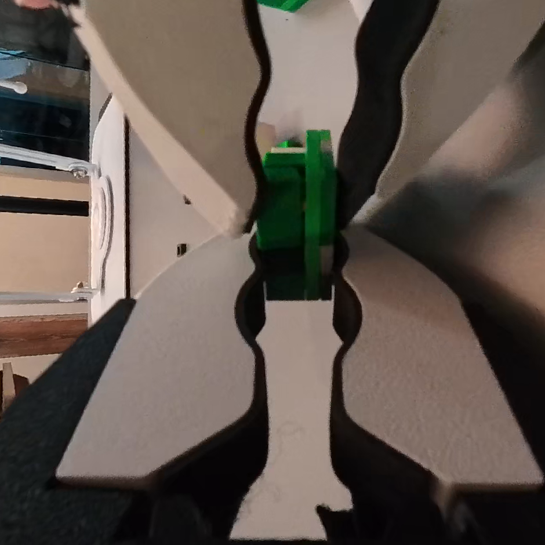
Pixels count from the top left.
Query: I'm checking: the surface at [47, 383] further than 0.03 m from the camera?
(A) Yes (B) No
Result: A
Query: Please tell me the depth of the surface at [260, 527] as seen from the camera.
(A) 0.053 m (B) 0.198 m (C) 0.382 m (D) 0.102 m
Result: B
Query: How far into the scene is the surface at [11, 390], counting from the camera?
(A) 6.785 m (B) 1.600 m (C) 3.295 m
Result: B
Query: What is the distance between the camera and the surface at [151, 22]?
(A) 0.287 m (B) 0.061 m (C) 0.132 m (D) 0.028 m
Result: B
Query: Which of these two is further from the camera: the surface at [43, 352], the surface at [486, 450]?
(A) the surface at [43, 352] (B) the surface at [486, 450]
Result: A
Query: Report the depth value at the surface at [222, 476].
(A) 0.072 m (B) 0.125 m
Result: A
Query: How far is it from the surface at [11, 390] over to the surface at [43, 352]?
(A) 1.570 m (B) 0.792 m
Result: B
